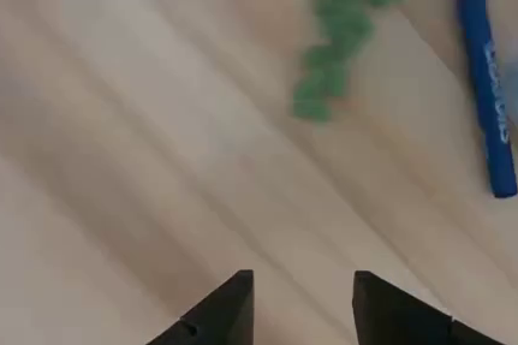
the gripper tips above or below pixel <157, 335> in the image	above
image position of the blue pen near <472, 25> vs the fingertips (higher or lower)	higher
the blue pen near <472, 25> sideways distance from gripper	right 5.5 cm
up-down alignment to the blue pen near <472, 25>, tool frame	up 7.0 cm
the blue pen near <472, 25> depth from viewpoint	12.6 cm
